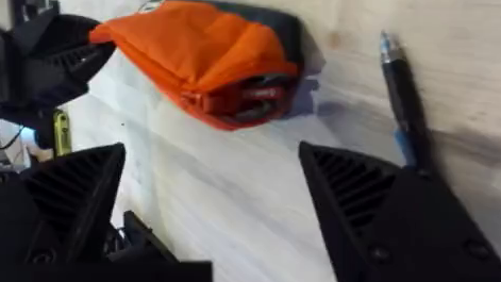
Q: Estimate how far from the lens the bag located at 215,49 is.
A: 26.6cm
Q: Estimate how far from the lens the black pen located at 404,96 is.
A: 21.1cm
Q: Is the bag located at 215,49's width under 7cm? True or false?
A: false
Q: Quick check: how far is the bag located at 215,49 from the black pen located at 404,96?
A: 12.1cm
